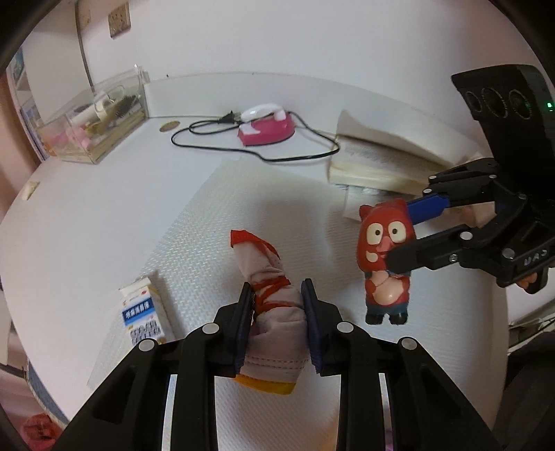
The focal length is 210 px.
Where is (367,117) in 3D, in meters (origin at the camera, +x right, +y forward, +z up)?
(0.152, 0.287, 0.199)

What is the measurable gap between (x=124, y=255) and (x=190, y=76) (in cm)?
35.6

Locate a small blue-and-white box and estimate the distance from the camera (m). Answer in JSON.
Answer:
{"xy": [142, 312], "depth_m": 0.144}

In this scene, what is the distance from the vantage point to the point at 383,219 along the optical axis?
116 millimetres

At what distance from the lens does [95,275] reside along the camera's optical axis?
18.7 centimetres

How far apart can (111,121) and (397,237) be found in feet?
1.79

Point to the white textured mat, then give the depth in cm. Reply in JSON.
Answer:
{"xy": [215, 222], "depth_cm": 23.0}

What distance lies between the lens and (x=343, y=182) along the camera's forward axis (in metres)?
0.26

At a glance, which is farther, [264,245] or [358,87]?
[358,87]

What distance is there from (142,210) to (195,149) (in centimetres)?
13.8

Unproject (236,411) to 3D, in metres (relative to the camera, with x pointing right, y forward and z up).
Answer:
(-0.031, 0.128, -0.139)

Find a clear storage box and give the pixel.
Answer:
(90, 121)

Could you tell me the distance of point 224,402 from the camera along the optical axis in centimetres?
13.2

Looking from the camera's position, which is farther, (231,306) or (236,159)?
(236,159)

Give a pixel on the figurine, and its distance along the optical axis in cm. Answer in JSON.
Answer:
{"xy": [374, 222], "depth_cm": 11.8}

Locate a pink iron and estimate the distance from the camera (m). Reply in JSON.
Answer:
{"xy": [265, 126], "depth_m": 0.301}

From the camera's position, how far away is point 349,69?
245 mm

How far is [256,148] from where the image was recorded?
0.31 metres

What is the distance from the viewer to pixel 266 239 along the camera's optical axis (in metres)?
0.22

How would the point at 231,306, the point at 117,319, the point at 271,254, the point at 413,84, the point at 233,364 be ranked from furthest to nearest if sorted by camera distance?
the point at 413,84
the point at 117,319
the point at 271,254
the point at 231,306
the point at 233,364

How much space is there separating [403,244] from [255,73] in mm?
352

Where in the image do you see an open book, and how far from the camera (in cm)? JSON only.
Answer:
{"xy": [389, 159], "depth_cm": 25.0}

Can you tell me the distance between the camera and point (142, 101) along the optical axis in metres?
0.36
